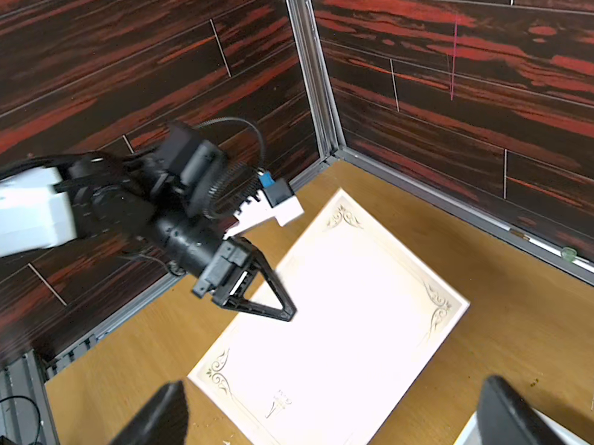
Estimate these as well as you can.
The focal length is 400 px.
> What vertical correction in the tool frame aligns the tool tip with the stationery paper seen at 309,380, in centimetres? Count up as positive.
-30.4
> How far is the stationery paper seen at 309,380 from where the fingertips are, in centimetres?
38.8
